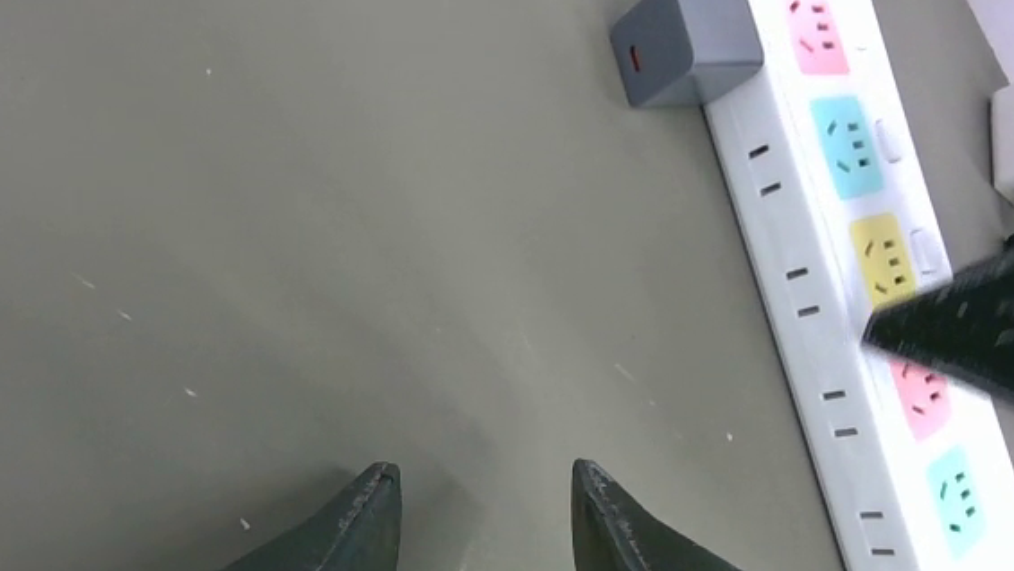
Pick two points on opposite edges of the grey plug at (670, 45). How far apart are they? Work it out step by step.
Real size ≈ 4.2 cm
Endpoints: (618, 61), (754, 22)
Size in the image = √((754 − 618)² + (61 − 22)²) = 141 px
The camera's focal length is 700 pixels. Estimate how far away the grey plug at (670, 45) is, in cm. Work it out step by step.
Distance from the camera = focal length × real size / size in the image = 700 × 4.2 / 141 = 20.9 cm
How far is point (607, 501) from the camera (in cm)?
11.8
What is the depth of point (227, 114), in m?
0.150
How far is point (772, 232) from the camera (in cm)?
23.3
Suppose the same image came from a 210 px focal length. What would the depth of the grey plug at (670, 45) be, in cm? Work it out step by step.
Distance from the camera = focal length × real size / size in the image = 210 × 4.2 / 141 = 6.3 cm
